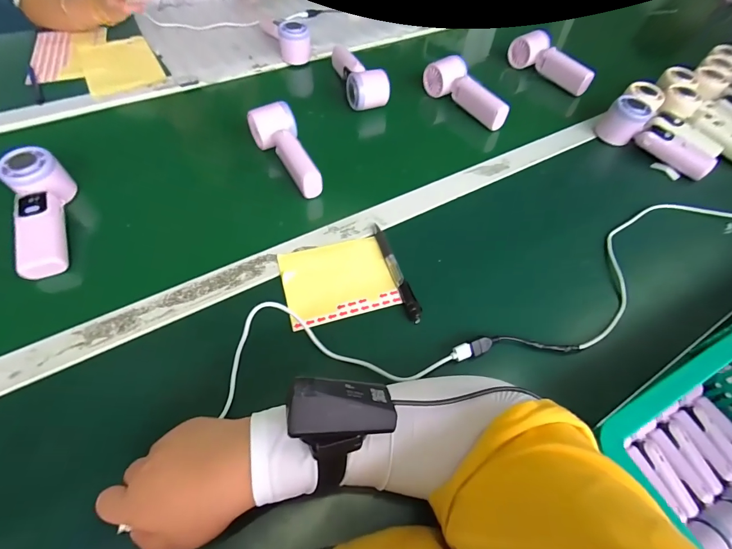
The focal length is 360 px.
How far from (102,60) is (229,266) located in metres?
0.55

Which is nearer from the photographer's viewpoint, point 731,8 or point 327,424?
point 327,424

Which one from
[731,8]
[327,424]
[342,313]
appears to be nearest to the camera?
[327,424]

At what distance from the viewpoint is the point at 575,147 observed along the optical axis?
583 mm

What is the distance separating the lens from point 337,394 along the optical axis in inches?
8.70

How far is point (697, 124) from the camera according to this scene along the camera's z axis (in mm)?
584

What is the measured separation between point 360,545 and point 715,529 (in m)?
0.59

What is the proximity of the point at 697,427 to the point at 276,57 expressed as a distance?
0.99 meters

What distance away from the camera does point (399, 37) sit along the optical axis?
0.76m

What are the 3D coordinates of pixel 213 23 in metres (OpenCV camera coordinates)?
(-0.323, -0.531, 0.762)

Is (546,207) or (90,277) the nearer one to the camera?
(90,277)

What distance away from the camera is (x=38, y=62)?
0.65 meters

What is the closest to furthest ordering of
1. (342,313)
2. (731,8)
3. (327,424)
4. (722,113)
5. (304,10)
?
(327,424) → (342,313) → (722,113) → (304,10) → (731,8)

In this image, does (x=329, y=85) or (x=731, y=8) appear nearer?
(x=329, y=85)

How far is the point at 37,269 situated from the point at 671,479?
0.88 m

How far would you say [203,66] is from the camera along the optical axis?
2.165 feet

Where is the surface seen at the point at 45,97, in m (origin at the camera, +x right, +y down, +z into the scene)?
(-0.528, -0.292, 0.592)

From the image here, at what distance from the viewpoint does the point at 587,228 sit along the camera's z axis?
479 millimetres

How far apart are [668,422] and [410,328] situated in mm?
519

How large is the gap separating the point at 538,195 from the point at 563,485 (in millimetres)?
423

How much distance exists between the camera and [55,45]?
0.70 metres

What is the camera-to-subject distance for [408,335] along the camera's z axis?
376mm

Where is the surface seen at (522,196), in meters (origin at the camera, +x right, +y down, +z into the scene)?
(0.221, -0.110, 0.509)
